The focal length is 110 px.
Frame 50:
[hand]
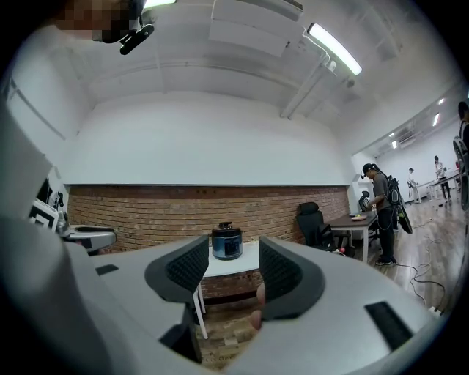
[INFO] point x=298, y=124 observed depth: 76.1 inches.
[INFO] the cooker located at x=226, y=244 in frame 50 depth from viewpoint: 29.0 inches.
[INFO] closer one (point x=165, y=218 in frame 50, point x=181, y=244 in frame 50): Point x=181, y=244 in frame 50.
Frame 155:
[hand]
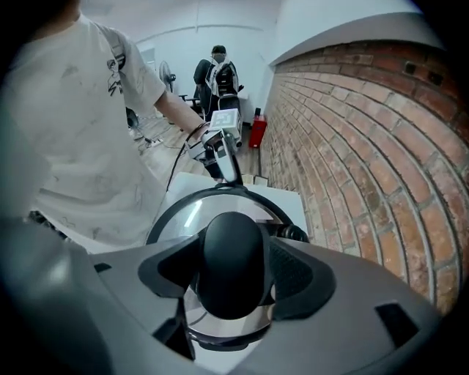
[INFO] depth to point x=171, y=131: 84.1 inches.
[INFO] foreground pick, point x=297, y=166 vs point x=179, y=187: Point x=179, y=187.
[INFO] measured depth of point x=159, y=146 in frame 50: 44.8 inches.
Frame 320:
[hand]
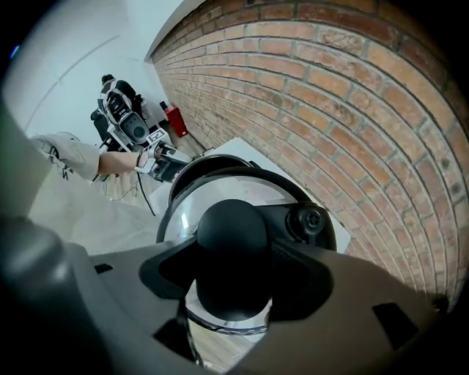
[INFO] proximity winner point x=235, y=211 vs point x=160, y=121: Point x=235, y=211.
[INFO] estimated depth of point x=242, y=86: 15.2 inches.
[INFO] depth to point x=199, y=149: 63.9 inches.
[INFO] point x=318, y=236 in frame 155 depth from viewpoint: 13.1 inches.
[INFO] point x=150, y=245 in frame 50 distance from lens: 37.4 inches.
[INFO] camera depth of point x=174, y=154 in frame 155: 65.4 inches.
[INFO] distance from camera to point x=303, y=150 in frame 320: 14.3 inches.
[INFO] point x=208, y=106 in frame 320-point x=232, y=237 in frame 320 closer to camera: Point x=232, y=237 in frame 320.
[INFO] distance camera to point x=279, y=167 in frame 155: 34.1 inches.
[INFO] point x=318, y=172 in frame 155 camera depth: 16.1 inches.
